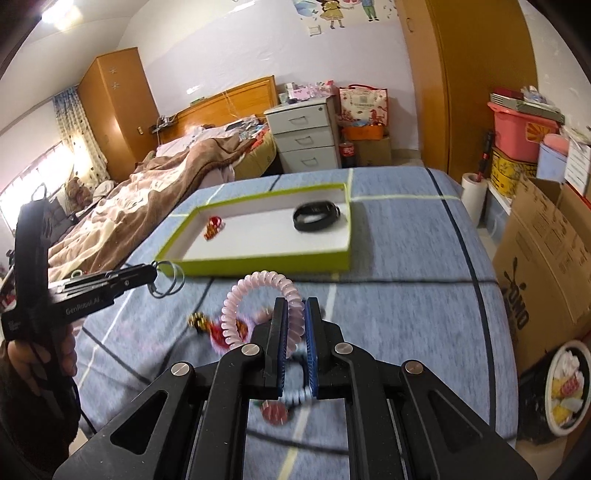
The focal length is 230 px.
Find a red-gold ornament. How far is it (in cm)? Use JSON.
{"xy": [213, 227], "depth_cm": 36.7}
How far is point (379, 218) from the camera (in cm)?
29.6
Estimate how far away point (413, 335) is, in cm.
16.6
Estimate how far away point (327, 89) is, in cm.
129.3
